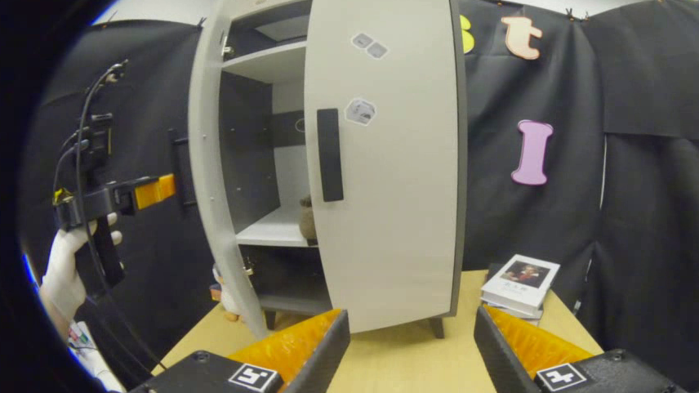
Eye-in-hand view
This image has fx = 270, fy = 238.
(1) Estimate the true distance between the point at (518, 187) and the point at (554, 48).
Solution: 32.3 in
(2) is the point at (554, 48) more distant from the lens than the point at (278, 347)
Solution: Yep
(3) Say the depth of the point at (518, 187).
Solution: 35.1 in
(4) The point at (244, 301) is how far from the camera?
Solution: 20.1 in
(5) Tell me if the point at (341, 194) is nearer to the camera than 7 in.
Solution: Nope
